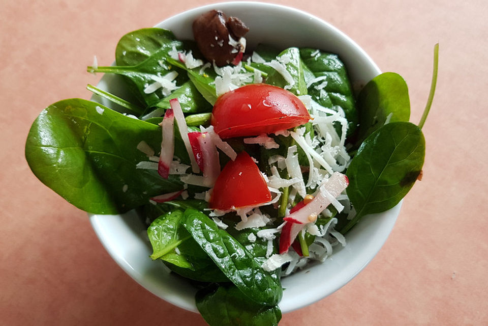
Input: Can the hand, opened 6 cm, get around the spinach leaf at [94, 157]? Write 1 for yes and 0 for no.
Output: 1
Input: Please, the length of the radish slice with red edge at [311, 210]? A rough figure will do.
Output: 4 cm
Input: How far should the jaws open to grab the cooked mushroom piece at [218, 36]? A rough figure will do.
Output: 2 cm
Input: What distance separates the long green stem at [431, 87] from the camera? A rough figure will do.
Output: 26 cm
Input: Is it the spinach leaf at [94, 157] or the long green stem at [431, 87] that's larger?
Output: the spinach leaf
